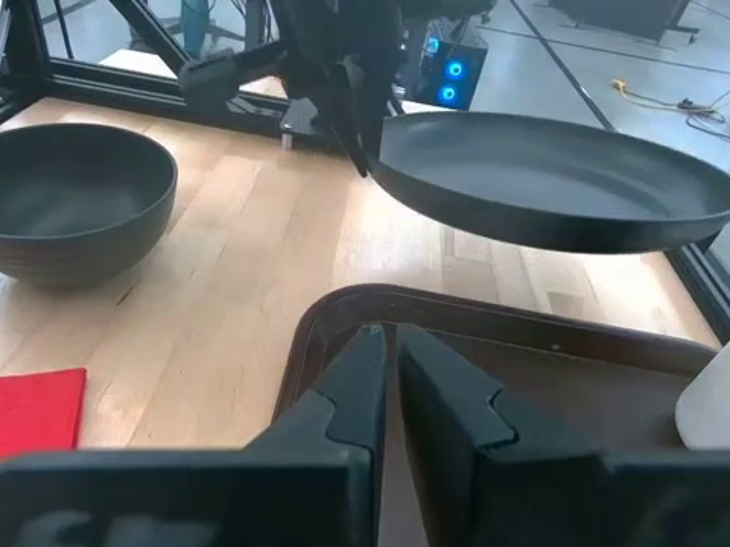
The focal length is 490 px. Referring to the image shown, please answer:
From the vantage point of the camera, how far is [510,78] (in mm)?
3687

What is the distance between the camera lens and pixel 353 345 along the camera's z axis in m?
0.094

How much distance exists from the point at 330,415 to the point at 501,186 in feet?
1.069

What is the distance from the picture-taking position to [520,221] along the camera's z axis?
0.821ft

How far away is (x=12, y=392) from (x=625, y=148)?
18.07 inches

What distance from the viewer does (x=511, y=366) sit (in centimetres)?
36.7

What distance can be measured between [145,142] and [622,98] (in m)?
4.153

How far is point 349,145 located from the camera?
325 millimetres

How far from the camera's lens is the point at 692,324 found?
0.443m

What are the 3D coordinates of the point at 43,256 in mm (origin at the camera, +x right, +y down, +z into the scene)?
(-192, -10, 287)

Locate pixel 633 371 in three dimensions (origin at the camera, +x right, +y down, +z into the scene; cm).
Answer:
(20.7, 7.6, 38.5)

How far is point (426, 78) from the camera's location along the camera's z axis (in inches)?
107.83

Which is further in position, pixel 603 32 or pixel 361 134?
pixel 603 32

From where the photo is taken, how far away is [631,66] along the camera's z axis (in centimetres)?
431.2

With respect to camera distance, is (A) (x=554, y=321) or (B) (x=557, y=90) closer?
(A) (x=554, y=321)

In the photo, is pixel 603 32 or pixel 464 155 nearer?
pixel 464 155

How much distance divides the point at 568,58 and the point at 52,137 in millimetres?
4586
